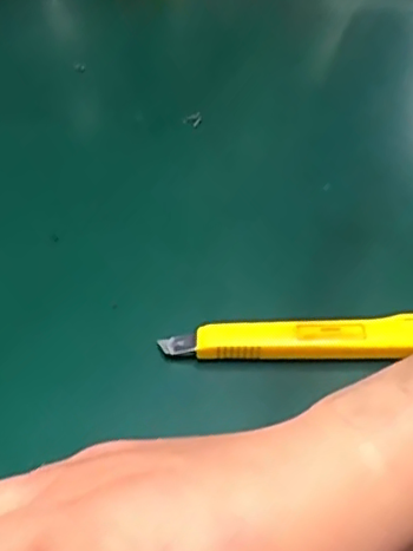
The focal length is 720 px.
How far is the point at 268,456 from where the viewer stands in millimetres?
195

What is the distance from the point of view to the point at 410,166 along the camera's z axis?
33.36 inches

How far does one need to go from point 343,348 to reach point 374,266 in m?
0.67

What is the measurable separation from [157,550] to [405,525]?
0.07 meters

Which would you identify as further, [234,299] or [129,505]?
[234,299]

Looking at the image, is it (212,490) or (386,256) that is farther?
(386,256)

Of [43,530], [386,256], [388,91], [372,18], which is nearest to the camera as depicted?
[43,530]

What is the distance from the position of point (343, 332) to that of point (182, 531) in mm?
175

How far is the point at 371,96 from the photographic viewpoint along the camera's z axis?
0.77 metres

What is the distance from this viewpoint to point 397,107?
0.78 meters

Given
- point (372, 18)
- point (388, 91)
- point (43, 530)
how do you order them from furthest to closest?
1. point (388, 91)
2. point (372, 18)
3. point (43, 530)

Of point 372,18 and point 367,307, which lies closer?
point 372,18

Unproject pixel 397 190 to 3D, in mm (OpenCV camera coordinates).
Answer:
(232, -103, 878)

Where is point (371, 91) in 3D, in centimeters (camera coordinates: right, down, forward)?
(17.4, -19.3, 76.5)

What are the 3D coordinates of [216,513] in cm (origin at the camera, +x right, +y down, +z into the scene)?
(0.2, 5.8, 17.3)

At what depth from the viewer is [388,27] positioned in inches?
26.55

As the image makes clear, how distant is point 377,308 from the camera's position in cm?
100.2

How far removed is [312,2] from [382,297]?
0.45m

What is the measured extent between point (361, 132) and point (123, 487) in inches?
27.97

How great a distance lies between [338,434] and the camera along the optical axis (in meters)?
0.20

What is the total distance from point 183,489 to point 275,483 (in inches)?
0.99

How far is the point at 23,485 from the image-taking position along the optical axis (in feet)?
0.62

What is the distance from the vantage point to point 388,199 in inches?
35.18
